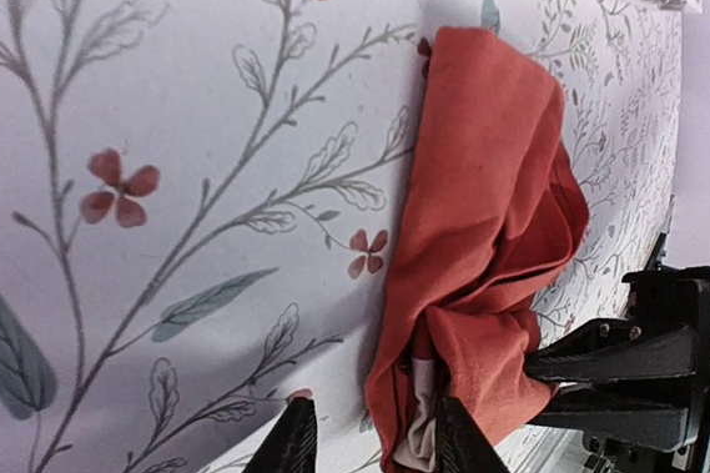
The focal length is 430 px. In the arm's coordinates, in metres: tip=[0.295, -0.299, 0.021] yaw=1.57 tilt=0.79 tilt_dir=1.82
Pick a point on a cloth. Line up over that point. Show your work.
Cloth: at (494, 221)
Spot straight below the gripper: (328, 380)
Offset right in the image: about 0.043 m
Offset up in the image: about 0.040 m
Image right, in the arm's axes = (cos(yaw), sin(yaw)) = (cos(1.57), sin(1.57)) = (0.001, 1.000)
Image up, in the arm's axes = (-sin(yaw), cos(yaw)) = (-1.000, 0.001)
Move = offset right * image right + offset up * image up = 0.043 * (0.001, 1.000) + 0.040 * (-1.000, 0.001) = (-0.040, 0.043) m
Target = tip + move = (0.295, -0.299) + (-0.040, 0.043) = (0.255, -0.256) m
Length of the move = sqrt((-0.040)^2 + 0.043^2) = 0.059 m
Lined up before the move (within 0.02 m)? 0.059 >= 0.02, so no
